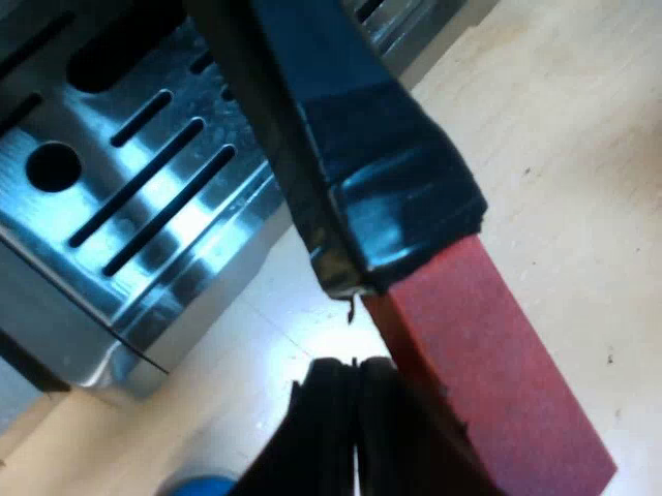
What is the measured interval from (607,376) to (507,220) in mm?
93

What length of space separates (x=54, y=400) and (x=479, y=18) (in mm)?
279

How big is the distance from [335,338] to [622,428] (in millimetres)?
152

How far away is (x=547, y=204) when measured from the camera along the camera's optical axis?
0.331m

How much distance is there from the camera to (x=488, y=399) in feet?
0.333

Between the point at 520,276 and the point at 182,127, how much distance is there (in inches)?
7.14

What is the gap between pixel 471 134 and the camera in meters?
0.329

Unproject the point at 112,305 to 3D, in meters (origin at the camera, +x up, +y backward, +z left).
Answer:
(-0.014, -0.218, 0.078)

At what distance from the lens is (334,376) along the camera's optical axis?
0.340 feet

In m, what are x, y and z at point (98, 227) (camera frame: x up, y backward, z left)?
(0.013, -0.223, 0.085)

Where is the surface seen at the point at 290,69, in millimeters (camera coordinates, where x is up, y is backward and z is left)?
(35, -112, 9)

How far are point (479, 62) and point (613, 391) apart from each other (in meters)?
0.185

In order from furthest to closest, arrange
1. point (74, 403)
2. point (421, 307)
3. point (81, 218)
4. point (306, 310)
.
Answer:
point (306, 310) > point (74, 403) > point (81, 218) > point (421, 307)

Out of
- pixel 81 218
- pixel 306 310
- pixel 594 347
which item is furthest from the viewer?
pixel 594 347

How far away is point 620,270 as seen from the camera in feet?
1.093

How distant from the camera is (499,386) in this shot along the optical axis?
0.102 m

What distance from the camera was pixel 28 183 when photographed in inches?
8.63

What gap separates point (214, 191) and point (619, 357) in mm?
222

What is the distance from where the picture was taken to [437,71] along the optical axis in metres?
0.332

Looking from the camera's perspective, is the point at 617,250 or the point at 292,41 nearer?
the point at 292,41

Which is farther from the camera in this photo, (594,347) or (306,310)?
(594,347)

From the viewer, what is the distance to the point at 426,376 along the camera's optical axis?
0.335 ft

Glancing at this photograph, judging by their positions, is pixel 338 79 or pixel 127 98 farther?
pixel 127 98
